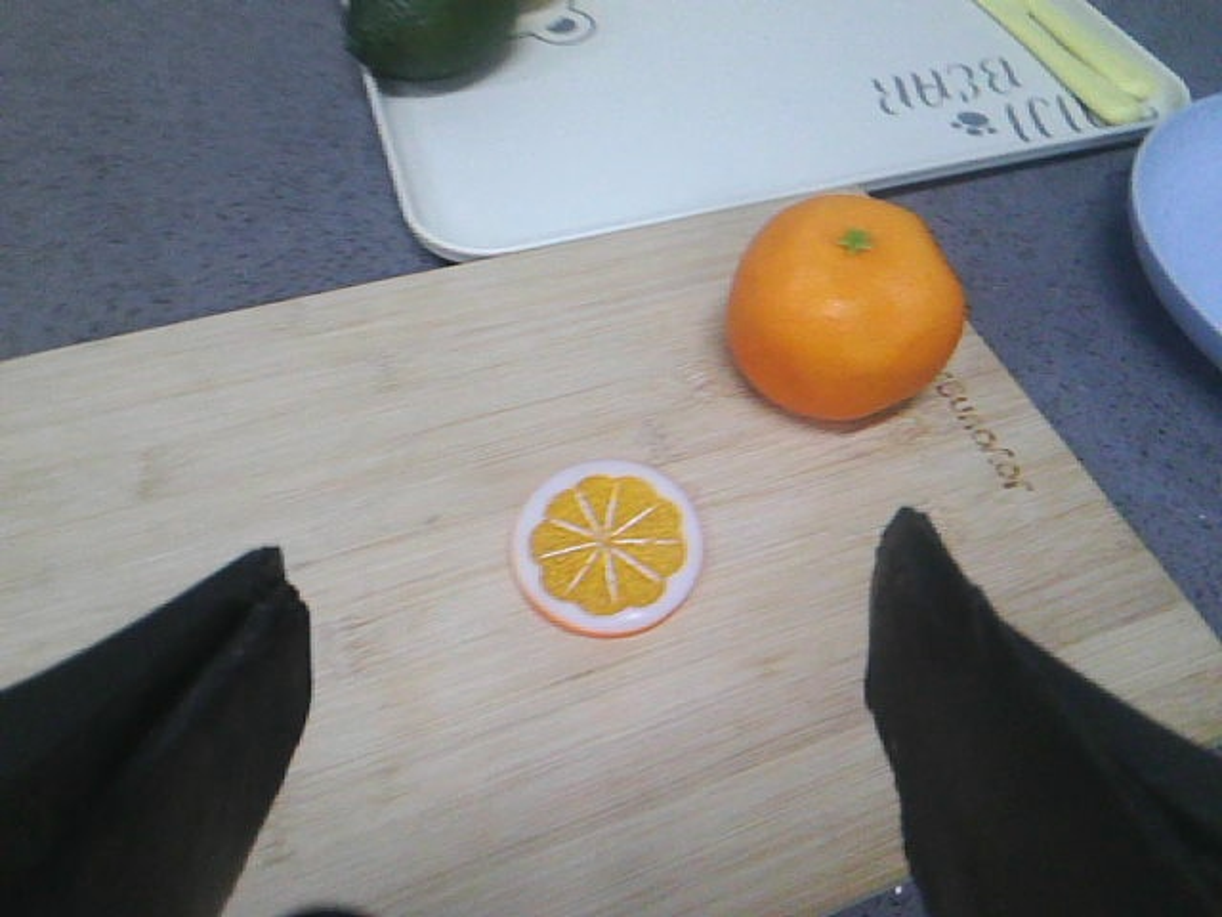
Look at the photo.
Is less or more of the plate at pixel (1177,170) found on the photo's left half than on its right half?
less
Does the left side of the frame lie nearer to the plate at pixel (1177,170) than the right side does?
no
To get rid of the orange at pixel (846,316) with a single half-width crop, which side should I cut away, right or left?
right
